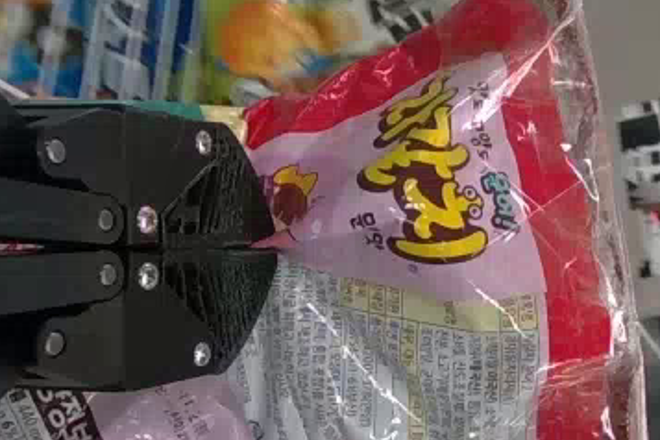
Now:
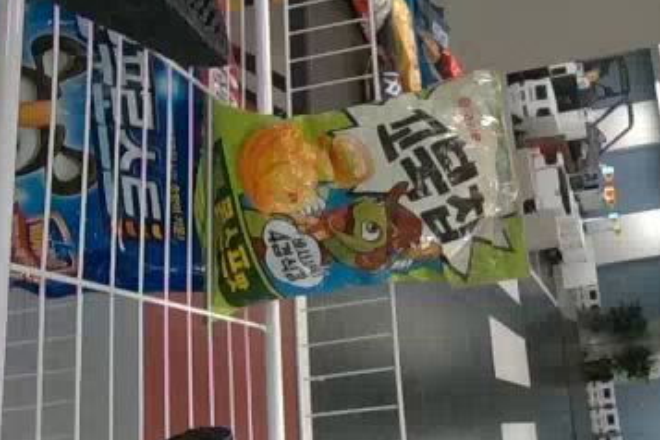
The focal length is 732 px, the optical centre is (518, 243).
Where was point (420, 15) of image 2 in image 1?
hidden
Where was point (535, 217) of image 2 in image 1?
[650, 282]
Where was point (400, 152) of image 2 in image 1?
[384, 16]
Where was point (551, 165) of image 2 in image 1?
out of view
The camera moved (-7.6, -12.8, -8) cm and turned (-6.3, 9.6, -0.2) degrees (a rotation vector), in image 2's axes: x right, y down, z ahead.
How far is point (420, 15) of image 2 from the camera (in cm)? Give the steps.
Match in image 1: hidden, so can't triangulate
Depth ≈ 171.3 cm
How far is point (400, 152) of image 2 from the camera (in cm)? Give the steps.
Match in image 1: (384, 16)
Lens distortion: small
With the camera's turn undone = (384, 16) rotated by (6.3, -9.6, 0.2) degrees = (244, -90)
Parallax in y = -90 - 152 = -242 px
Pixels from centre = -90 - 243 = -333 px
Depth = (focal length * move down - pixels from centre * move ahead) / parallax = (732 * (-12.8) - (-333) * (-8)) / (-242) = (-9369.6 - 2664) / (-242) = -12033.6 / (-242) = 49.7 cm
